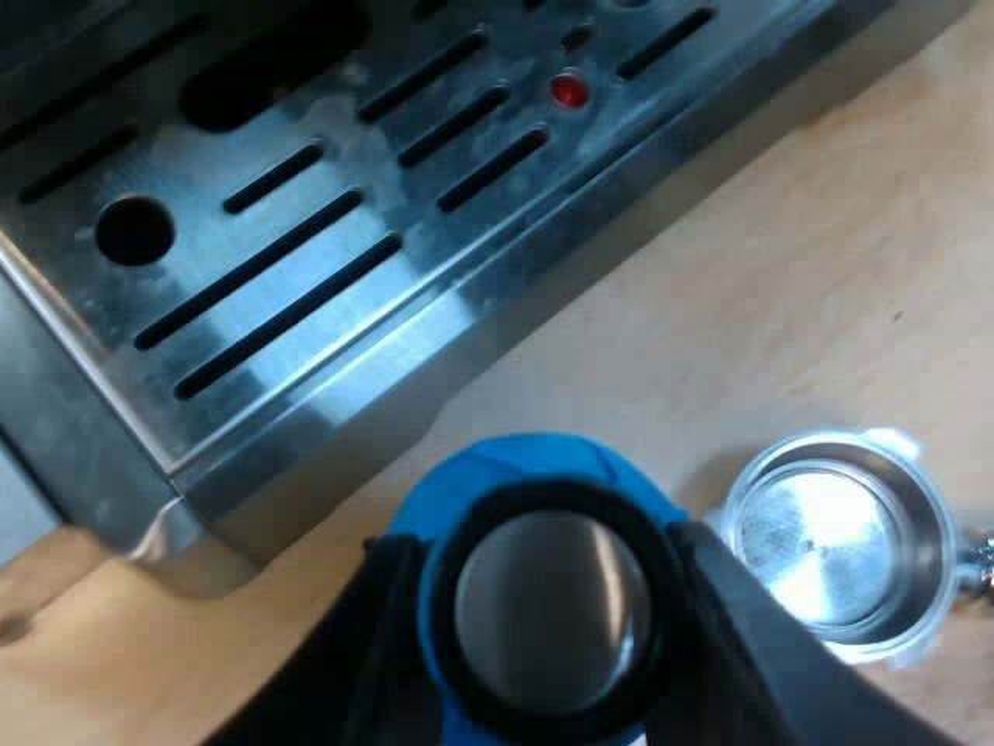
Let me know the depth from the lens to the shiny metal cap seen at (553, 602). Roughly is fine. Approximately 0.09 metres.
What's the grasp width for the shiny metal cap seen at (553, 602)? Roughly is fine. That'd be about 0.02 metres.
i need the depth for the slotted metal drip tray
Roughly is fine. Maybe 0.24 metres.
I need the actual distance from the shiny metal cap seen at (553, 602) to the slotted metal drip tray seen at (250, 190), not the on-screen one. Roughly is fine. It comes to 0.18 metres.
